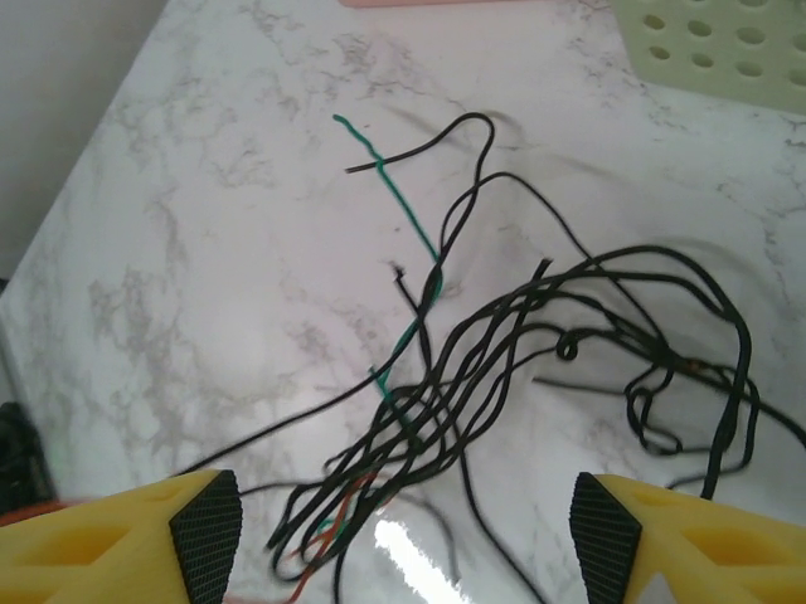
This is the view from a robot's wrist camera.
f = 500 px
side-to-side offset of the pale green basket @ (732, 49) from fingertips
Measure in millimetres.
right 99
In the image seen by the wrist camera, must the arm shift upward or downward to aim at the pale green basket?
up
